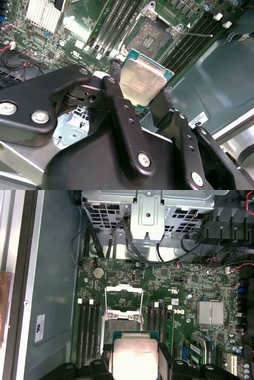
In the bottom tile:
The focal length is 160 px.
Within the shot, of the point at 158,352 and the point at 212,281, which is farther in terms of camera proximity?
the point at 212,281

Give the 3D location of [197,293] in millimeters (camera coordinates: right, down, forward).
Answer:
(133, 13, 293)

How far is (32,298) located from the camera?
14.7 centimetres

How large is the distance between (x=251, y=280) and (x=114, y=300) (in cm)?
23.8

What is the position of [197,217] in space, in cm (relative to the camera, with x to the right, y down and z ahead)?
(11.6, -11.1, 25.2)

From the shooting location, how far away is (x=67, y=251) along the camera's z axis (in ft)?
0.82

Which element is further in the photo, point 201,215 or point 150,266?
point 150,266

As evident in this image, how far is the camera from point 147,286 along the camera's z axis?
0.29 metres

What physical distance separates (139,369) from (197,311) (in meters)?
0.19

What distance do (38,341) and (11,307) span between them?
56mm

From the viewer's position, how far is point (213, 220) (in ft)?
0.75

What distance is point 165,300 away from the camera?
293 millimetres

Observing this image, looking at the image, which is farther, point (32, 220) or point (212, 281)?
point (212, 281)

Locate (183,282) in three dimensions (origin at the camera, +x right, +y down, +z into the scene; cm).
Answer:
(10.8, -0.8, 29.5)

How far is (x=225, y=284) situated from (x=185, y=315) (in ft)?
0.32

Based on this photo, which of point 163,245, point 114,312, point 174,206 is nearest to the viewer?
point 174,206

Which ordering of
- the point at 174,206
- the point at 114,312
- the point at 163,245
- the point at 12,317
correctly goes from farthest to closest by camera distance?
the point at 163,245
the point at 114,312
the point at 174,206
the point at 12,317

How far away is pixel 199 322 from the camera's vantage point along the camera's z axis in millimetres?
278

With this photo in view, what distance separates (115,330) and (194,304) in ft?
0.51

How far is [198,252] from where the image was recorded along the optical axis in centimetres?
29.5

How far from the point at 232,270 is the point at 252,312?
0.08 m

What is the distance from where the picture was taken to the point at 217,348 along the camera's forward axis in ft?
0.93

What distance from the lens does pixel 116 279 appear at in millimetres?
296
